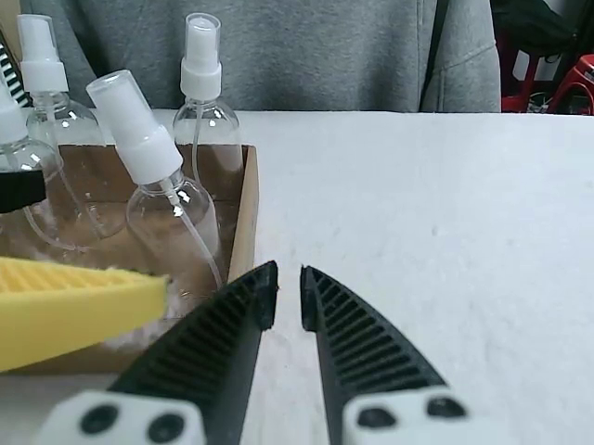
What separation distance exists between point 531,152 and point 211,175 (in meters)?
0.330

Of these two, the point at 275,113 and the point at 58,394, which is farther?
the point at 275,113

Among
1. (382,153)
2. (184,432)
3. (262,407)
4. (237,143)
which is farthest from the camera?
(382,153)

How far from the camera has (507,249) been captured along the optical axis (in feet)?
1.053

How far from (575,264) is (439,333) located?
0.436 ft

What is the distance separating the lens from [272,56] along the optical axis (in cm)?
47.8

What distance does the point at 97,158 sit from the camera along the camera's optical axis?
0.332 m

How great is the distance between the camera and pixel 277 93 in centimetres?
50.7

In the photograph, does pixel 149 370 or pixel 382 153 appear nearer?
pixel 149 370

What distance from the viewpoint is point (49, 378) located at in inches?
9.35

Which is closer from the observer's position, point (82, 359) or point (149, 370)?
point (149, 370)

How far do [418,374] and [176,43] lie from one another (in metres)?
0.474

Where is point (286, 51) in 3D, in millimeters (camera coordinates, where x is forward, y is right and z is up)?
(476, -26, 195)

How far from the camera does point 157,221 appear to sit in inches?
8.60

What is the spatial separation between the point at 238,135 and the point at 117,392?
243mm

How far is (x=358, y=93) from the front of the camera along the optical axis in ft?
1.722

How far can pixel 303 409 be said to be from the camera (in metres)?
0.220

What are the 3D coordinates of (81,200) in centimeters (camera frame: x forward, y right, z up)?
(34.7, -18.8, 1.8)

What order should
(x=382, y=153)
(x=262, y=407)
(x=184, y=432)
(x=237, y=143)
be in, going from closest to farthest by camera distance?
(x=184, y=432), (x=262, y=407), (x=237, y=143), (x=382, y=153)

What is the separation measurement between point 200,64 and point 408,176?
0.226 meters

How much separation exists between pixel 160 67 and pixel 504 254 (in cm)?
41.5

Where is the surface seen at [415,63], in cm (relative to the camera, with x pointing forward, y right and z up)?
(52.1, 13.2, 19.8)

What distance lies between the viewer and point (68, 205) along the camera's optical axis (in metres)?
0.336
